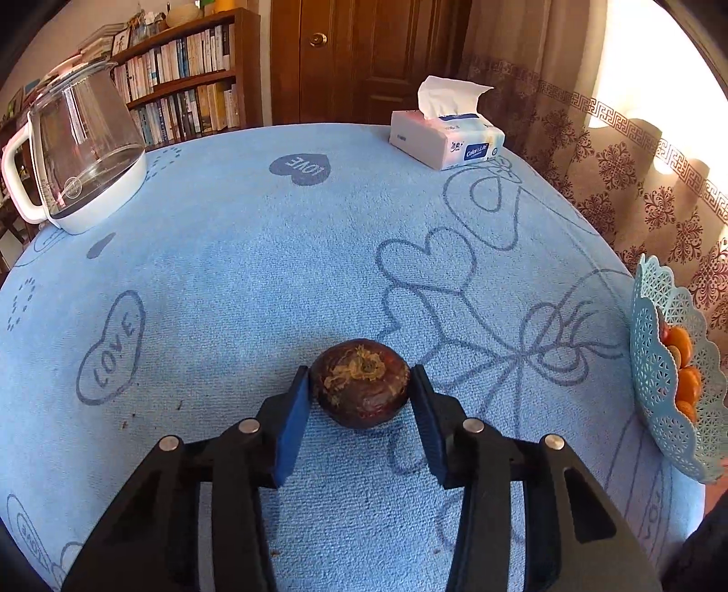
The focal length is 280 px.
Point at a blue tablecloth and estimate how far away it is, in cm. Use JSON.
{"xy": [273, 255], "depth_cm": 17.5}
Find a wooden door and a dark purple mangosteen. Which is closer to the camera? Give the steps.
Wooden door: at (364, 59), depth ≈ 85.6 cm
Dark purple mangosteen: at (361, 383), depth ≈ 10.3 cm
Depths: 10.3 < 85.6
Answer: dark purple mangosteen
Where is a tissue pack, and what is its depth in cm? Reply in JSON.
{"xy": [448, 137], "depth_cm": 24.5}
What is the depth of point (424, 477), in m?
0.10
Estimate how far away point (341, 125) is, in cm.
33.9
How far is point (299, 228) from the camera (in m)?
0.19
